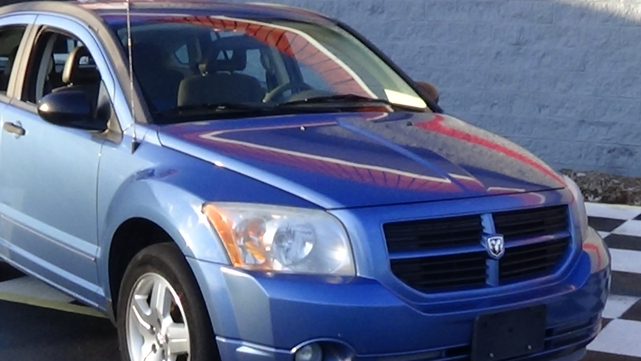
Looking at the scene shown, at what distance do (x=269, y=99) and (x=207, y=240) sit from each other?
1.25 meters

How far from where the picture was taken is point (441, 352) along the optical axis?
171 inches

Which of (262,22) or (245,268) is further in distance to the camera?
(262,22)

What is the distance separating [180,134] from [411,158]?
3.08 ft

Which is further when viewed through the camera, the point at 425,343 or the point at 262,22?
the point at 262,22

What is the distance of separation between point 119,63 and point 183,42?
35 cm

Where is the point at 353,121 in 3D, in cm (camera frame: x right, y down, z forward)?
(14, -26, 532)

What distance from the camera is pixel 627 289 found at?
7.14 m

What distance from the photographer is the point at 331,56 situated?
19.8ft

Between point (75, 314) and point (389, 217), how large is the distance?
271cm

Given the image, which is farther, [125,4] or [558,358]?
[125,4]

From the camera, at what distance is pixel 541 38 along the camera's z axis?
36.7 ft

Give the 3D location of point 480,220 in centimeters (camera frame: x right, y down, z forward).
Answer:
(58, 15, 449)

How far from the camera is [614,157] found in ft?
35.8

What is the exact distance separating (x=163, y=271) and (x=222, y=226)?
0.37 metres

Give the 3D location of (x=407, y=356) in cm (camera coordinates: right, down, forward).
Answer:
(30, 61, 428)

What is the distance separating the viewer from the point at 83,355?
5.72m

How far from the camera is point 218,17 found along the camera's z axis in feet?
19.3

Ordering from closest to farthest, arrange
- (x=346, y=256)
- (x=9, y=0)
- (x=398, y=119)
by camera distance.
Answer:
(x=346, y=256), (x=398, y=119), (x=9, y=0)

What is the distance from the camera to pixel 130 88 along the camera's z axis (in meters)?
5.25

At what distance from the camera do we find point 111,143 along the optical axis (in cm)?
516

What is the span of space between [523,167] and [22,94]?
264 cm

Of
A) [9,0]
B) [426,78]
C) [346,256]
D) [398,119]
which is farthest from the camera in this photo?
[9,0]
